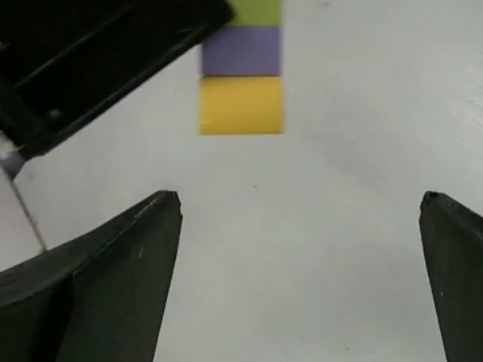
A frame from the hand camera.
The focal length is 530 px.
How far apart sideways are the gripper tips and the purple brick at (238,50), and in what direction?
I'd say 0.9 in left.
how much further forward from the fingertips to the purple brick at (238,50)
Approx. 2.9 in.
